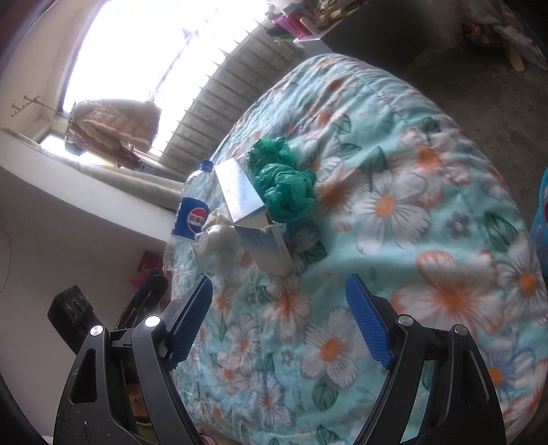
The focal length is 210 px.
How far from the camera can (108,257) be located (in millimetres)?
1092

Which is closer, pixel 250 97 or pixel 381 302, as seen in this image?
pixel 381 302

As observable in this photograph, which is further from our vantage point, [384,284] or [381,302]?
[384,284]

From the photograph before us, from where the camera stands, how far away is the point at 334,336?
14.6cm

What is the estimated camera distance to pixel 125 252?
3.768 feet

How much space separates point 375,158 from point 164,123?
96.29 inches

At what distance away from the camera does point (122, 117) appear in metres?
1.341

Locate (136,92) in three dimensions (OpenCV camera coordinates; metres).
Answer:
(-1.525, -1.410, 1.518)

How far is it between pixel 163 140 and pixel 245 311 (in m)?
2.477

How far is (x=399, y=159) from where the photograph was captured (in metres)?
0.142

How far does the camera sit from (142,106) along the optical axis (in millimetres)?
1388

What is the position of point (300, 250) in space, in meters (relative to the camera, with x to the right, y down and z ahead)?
(0.020, 0.024, 0.203)

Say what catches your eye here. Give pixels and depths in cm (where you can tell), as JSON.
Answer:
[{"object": "bottle", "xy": [190, 212], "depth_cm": 37.8}, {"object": "carton", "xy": [253, 219], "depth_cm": 16.8}, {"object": "blue basket", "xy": [541, 223]}, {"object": "green bag", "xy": [284, 188], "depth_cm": 18.5}]

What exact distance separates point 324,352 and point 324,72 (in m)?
0.362

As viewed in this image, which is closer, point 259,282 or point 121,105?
point 259,282

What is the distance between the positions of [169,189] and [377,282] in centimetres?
157.9

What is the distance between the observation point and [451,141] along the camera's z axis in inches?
4.53

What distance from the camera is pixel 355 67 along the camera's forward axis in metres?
0.217
